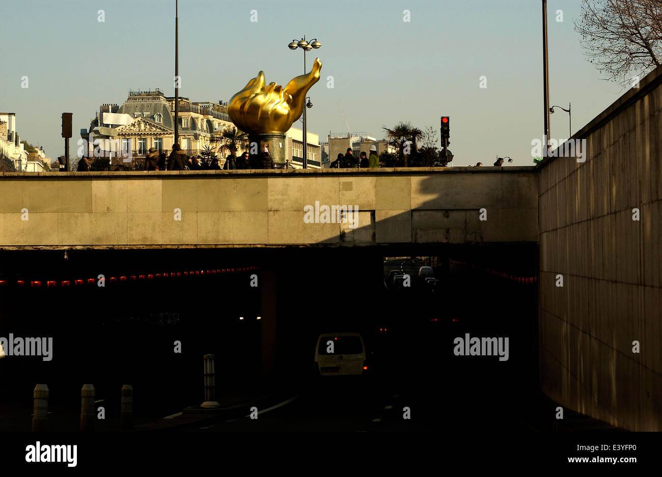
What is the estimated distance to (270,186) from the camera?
915 inches

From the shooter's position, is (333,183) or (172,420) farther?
(333,183)

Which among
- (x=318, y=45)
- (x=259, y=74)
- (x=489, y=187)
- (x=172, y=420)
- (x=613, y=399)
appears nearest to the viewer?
(x=613, y=399)

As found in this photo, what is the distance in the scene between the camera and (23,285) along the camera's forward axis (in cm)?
2439

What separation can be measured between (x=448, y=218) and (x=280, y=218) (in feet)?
15.6

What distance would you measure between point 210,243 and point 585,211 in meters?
11.7

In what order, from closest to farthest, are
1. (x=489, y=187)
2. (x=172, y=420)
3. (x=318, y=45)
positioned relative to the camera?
(x=172, y=420) < (x=489, y=187) < (x=318, y=45)

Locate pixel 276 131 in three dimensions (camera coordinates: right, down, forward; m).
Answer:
(-1.88, -3.68, 27.94)

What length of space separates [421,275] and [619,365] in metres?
64.7

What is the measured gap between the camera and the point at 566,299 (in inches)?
695

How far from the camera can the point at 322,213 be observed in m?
23.2

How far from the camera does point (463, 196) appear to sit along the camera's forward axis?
898 inches

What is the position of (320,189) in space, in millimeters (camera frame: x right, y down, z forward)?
(-298, -1393, 23141)

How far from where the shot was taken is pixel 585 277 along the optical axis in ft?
49.9

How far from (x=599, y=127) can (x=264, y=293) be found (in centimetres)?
1921

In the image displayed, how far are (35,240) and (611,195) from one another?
54.8 ft

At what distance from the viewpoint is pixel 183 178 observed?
23.3 metres

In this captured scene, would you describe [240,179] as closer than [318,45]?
Yes

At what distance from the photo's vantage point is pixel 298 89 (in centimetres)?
2800

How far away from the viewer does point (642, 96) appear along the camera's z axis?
11109 mm

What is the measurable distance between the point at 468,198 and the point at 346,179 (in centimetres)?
350

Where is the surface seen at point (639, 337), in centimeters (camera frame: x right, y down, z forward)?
(425, 137, 1120)
